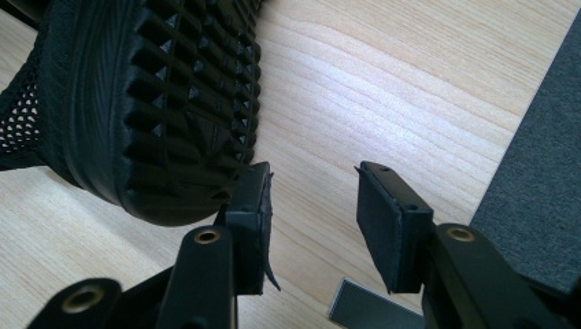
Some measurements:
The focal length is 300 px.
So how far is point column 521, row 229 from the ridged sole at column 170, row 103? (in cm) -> approximately 91.1 cm
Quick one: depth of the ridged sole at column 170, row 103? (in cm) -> approximately 10.3 cm
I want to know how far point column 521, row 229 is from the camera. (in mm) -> approximately 742 mm
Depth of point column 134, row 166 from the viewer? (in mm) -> approximately 91 mm
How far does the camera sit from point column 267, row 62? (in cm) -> approximately 18.1 cm
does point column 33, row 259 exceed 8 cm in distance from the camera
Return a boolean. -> true
